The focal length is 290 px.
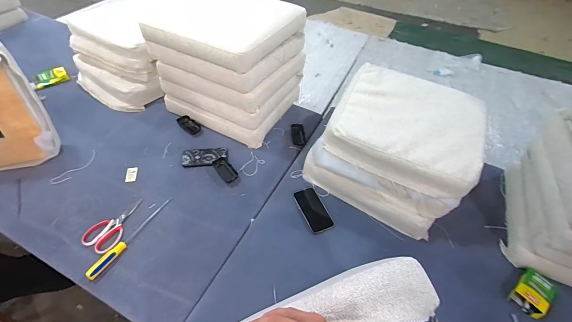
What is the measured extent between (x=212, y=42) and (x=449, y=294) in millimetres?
1016

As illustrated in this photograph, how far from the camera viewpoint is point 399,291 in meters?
0.393

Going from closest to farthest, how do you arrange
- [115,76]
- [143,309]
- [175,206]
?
[143,309], [175,206], [115,76]

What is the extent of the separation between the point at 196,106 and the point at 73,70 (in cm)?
74.9

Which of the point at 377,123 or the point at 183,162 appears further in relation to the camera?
the point at 183,162

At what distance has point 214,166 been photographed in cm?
107.3

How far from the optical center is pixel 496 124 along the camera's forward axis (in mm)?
1673

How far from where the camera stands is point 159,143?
3.775 ft

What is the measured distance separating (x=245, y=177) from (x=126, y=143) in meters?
0.501

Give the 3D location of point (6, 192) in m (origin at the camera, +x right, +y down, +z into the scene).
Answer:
(-0.905, 0.103, 0.945)

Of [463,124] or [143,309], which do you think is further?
[463,124]

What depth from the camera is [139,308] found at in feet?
2.456

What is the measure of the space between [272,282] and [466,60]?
2.369 m

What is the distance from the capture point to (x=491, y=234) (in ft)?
3.102

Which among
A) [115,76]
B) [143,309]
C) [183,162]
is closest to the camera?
[143,309]

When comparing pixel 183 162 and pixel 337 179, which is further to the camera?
pixel 183 162

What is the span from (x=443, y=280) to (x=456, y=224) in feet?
0.652

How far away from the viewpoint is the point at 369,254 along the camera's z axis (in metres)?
0.854

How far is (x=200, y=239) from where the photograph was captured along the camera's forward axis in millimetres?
885

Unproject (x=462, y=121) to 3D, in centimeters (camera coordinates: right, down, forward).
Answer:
(55.7, -12.7, 92.3)

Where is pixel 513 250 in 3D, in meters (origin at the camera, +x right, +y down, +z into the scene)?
(0.679, 0.268, 0.869)

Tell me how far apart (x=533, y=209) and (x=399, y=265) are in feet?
2.604

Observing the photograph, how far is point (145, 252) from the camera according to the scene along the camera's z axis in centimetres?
85.0
